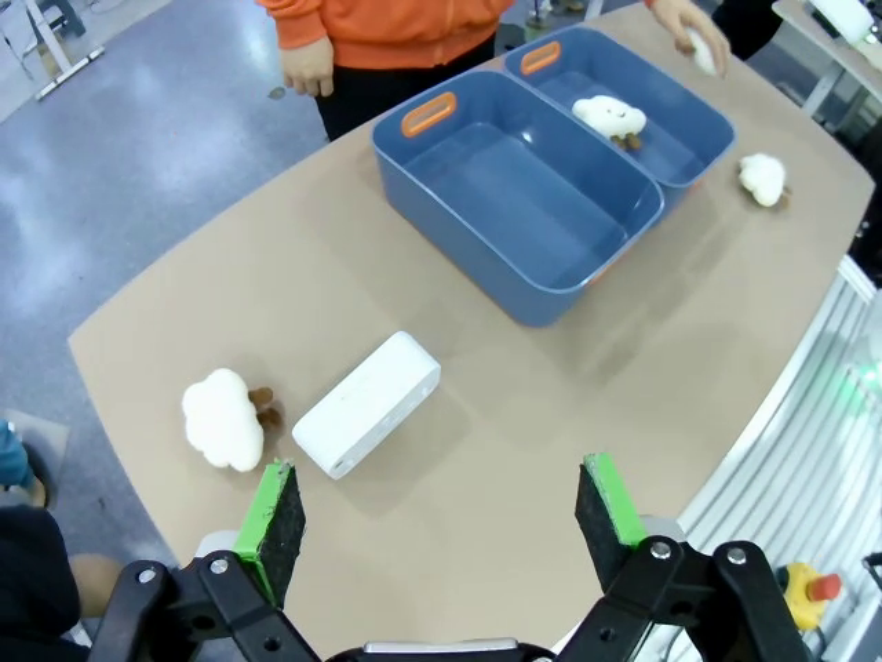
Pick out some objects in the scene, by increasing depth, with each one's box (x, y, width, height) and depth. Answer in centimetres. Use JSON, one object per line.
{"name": "white rectangular box", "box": [292, 331, 149, 149], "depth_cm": 41.0}
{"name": "red emergency stop button", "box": [806, 574, 36, 27], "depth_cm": 43.8}
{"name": "blue plastic bin", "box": [373, 70, 290, 255], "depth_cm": 56.7}
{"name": "blue plastic bin", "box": [504, 26, 232, 186], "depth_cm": 60.9}

